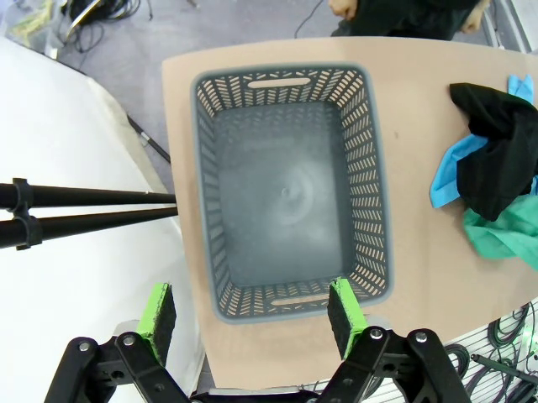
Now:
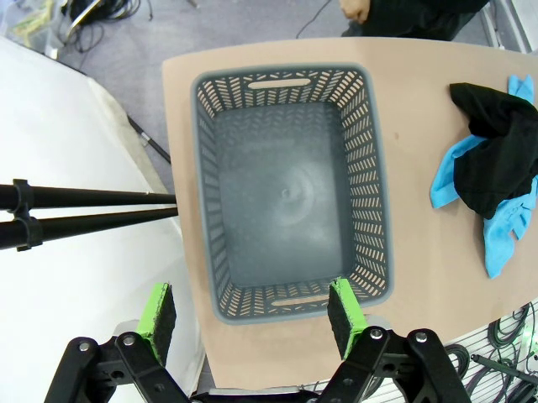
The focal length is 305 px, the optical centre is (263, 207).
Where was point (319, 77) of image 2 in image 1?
[318, 76]
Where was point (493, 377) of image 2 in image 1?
[492, 377]
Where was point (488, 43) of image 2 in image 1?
[488, 43]
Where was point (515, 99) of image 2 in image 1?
[516, 99]
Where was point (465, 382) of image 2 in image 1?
[465, 382]
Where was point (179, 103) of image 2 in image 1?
[179, 103]
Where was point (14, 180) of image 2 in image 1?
[14, 179]
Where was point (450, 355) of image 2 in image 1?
[450, 355]
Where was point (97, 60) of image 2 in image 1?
[96, 59]
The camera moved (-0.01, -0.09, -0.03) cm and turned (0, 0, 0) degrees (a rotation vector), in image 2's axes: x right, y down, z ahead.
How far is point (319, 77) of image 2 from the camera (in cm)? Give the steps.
Same point in image 1: (318, 76)
Lens distortion: too large to triangulate
Estimated depth ≈ 37.4 cm
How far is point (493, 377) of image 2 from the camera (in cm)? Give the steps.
Same point in image 1: (492, 377)
Lens distortion: too large to triangulate
Estimated depth ≈ 65.4 cm
